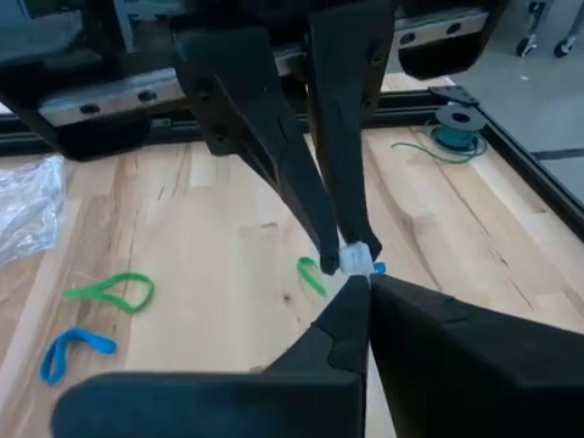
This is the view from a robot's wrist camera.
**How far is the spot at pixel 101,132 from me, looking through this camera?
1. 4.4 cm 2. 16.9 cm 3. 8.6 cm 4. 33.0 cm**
2. 16.9 cm

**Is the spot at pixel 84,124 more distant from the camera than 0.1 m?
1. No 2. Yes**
2. Yes

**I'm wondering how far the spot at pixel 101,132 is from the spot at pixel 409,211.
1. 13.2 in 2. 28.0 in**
1. 13.2 in

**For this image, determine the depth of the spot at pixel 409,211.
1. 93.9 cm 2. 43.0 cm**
2. 43.0 cm

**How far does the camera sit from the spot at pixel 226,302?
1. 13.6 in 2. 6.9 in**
1. 13.6 in

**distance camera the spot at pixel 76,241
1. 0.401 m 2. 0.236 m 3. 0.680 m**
1. 0.401 m

